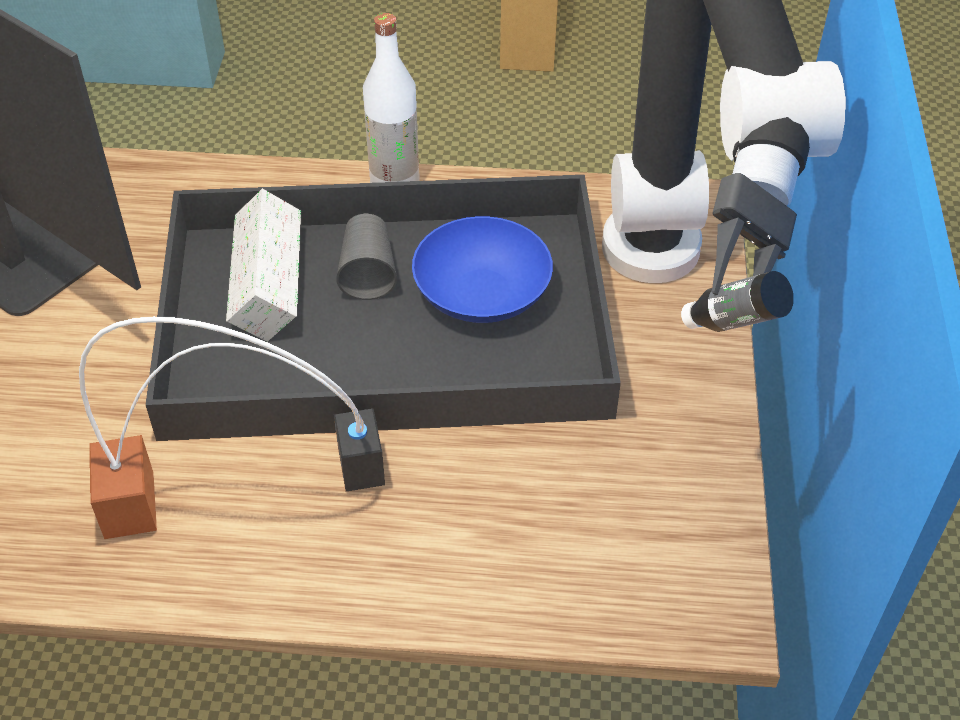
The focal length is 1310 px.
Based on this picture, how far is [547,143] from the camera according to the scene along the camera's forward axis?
3.182m

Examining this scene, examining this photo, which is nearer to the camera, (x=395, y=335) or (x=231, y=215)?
(x=395, y=335)

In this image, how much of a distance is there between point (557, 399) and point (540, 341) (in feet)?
0.482

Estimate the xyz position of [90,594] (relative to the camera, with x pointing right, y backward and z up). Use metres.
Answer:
(-0.461, -1.557, -0.278)

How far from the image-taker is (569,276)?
6.230ft

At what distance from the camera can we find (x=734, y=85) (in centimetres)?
152.2

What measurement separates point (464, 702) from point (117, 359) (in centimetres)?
86.3

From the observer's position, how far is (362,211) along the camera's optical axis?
195.2 cm

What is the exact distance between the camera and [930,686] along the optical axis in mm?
2252

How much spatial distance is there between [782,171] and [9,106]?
3.070 feet

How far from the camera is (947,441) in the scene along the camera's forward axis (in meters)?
1.176

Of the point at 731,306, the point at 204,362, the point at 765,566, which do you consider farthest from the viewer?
the point at 204,362

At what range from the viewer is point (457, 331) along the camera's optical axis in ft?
5.999

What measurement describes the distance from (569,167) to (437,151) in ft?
1.050

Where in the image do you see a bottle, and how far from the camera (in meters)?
[390,110], 1.875 meters

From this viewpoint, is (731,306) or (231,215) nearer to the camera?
(731,306)

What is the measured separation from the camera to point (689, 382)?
5.819 ft

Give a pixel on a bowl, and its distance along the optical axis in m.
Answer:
(482, 269), 1.902 m

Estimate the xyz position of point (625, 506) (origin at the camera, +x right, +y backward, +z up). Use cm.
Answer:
(18.2, -164.2, -18.3)
